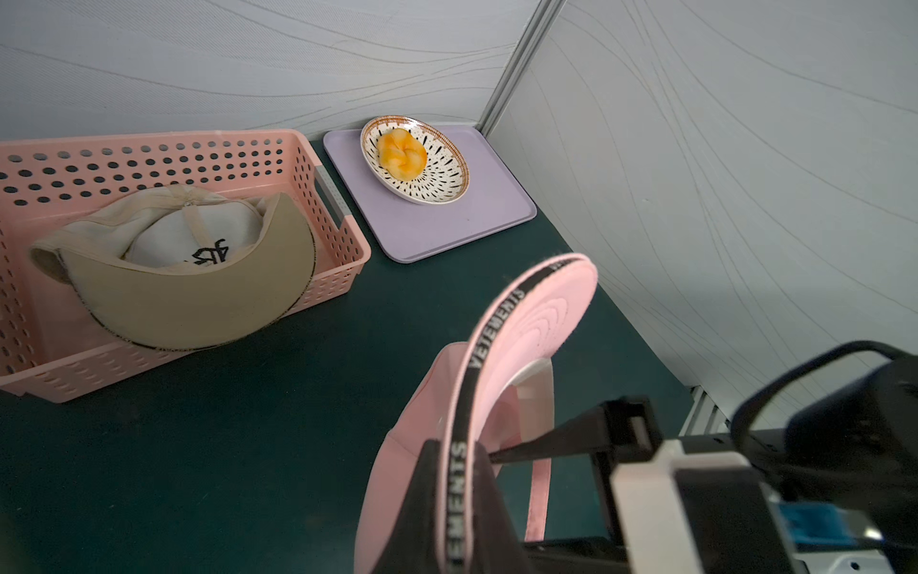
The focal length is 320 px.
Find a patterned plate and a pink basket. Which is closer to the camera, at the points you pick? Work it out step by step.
Patterned plate: at (441, 184), depth ≈ 60.4 cm
Pink basket: at (81, 359), depth ≈ 23.4 cm
Comparison: 23.4 < 60.4
Answer: pink basket
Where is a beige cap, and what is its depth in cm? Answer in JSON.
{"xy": [186, 305], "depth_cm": 26.5}
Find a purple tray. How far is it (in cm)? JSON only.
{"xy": [416, 232], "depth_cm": 52.9}
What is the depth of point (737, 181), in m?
0.520
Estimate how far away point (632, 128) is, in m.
0.606
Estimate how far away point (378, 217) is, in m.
0.509
